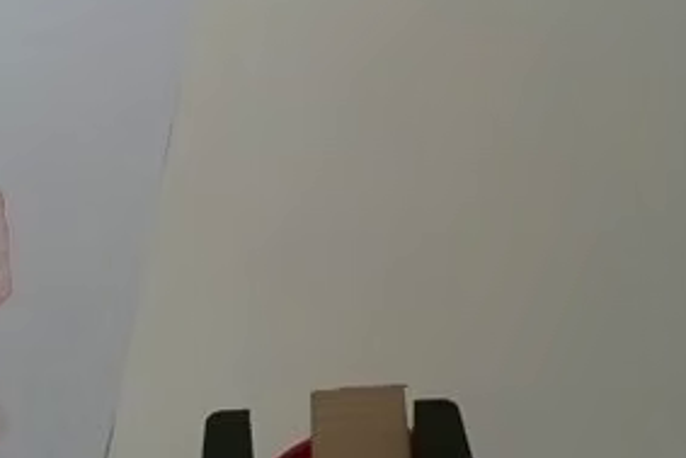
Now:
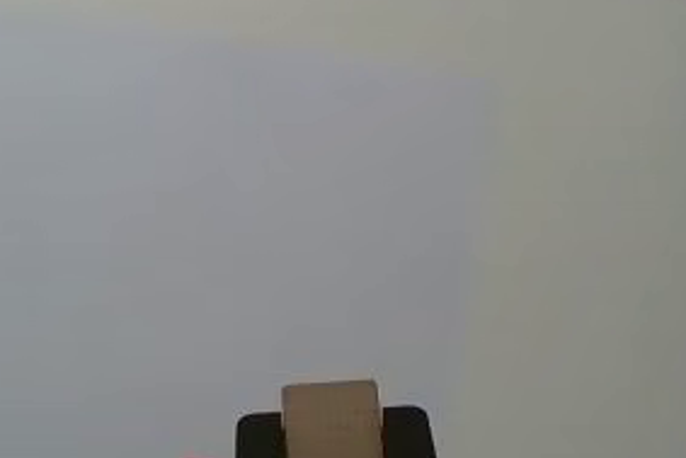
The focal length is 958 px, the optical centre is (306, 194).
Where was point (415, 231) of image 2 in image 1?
[150, 15]
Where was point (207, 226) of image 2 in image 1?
out of view
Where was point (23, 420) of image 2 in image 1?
out of view
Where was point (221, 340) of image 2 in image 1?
out of view
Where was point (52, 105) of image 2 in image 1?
out of view
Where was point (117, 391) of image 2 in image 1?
out of view
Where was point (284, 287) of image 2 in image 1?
[44, 65]
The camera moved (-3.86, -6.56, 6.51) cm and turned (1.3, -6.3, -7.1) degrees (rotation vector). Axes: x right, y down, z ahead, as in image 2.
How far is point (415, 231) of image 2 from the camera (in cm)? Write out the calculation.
Same point in image 1: (150, 15)
Lens distortion: small
With the camera's turn undone = (150, 15) rotated by (-1.3, 6.3, 7.1) degrees = (278, 28)
Shift in y = 28 - 231 = -203 px
Pixels from centre = 28 - 194 = -166 px
Depth = (focal length * move down - pixels from centre * move ahead) / shift = (958 * (-6.56) - (-166) * 6.51) / (-203) = (-6284.48 - (-1080.66)) / (-203) = -5203.82 / (-203) = 25.6 cm
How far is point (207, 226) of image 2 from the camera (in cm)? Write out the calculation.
Same point in image 1: out of view, so can't triangulate
Depth by eye: about 25.8 cm
